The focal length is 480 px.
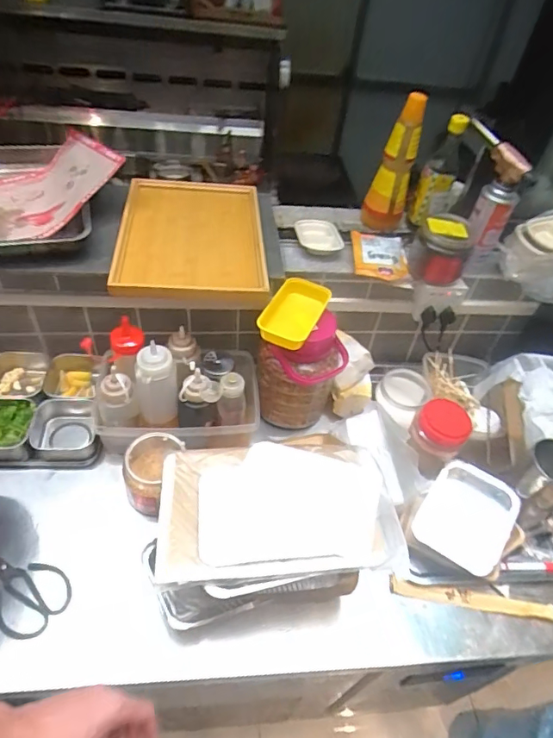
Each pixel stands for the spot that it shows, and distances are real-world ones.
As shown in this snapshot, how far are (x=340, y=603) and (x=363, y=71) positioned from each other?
2.540 m

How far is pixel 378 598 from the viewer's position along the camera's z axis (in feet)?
2.516

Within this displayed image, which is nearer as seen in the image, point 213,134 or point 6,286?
point 6,286

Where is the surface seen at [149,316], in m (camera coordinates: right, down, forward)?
(-0.252, -0.103, 0.958)

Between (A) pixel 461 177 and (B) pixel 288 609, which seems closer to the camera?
(B) pixel 288 609

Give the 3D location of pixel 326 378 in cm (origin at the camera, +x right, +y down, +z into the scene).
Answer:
(8.8, 1.8, 86.1)

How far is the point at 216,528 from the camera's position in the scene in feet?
2.233

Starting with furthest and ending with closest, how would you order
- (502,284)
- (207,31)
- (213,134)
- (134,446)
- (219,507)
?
(213,134)
(207,31)
(502,284)
(134,446)
(219,507)

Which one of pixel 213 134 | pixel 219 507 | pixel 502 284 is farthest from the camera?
pixel 213 134

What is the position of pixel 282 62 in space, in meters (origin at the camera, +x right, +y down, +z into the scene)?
(0.023, -1.070, 1.686)

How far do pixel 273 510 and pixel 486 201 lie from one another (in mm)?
679

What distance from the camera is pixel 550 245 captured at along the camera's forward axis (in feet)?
3.168

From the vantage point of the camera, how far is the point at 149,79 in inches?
72.70

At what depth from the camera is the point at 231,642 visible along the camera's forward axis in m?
0.729

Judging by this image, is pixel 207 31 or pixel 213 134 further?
pixel 213 134

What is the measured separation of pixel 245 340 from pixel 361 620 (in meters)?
0.563

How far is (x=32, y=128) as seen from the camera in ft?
5.536

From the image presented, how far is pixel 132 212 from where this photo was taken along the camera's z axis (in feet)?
2.929

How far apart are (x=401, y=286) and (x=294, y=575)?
0.586 m

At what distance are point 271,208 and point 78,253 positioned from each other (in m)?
0.421

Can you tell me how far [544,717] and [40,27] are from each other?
2209 mm

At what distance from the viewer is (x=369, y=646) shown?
2.412 ft

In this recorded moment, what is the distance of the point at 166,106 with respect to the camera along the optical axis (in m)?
2.024
